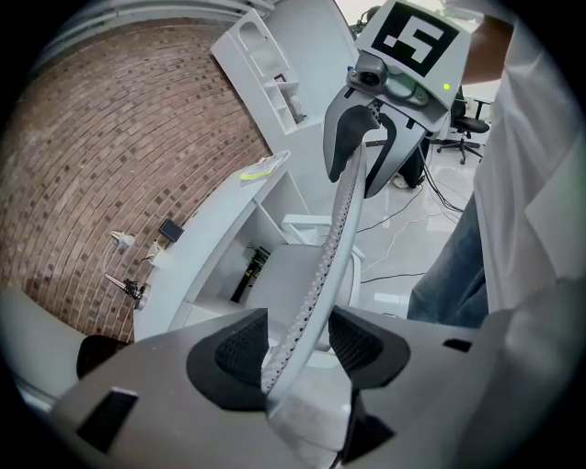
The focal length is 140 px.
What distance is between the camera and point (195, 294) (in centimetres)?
42.6

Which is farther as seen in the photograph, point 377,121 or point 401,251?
point 401,251

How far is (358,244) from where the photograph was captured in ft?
3.362

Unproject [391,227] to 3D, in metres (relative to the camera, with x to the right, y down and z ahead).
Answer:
(0.780, -0.056, 0.969)

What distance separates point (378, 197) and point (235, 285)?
1.560 m

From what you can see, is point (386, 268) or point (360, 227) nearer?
point (386, 268)

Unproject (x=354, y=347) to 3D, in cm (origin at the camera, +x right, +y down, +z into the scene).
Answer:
(4.1, 7.6, 7.4)

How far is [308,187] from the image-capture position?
5.242 ft

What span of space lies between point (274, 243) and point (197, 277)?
61.9 centimetres

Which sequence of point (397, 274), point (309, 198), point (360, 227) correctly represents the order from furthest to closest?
1. point (309, 198)
2. point (360, 227)
3. point (397, 274)

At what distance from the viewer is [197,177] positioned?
0.872 meters

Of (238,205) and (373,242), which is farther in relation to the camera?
(373,242)

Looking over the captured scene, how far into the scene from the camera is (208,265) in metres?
0.455

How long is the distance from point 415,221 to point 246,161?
5.158 ft

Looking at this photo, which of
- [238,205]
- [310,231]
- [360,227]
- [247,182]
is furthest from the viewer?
[310,231]

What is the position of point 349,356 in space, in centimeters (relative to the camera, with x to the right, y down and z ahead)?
(4.1, 8.9, 7.8)

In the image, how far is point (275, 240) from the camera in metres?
0.943

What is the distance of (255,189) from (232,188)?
0.258 m

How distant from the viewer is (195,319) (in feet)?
1.385

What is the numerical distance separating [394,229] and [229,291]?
143.2cm

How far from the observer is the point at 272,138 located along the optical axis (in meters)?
1.249

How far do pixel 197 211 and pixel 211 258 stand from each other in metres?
0.563

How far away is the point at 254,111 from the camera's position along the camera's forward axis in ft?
3.460
